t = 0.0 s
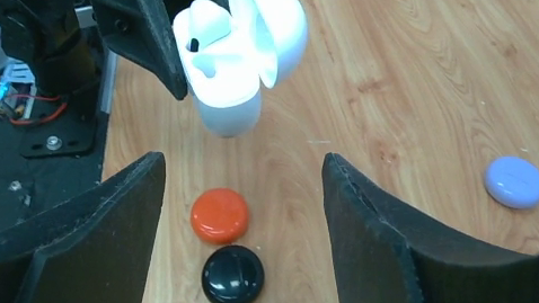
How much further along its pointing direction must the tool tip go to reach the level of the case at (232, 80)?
Looks like 1.0 cm.
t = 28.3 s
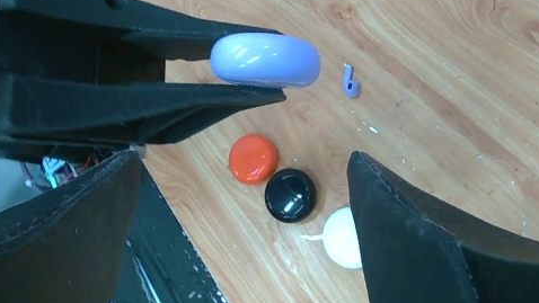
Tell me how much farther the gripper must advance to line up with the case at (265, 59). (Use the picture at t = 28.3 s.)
Something like 4.9 cm.
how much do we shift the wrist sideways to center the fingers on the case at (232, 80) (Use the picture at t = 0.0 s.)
0.2 cm left.
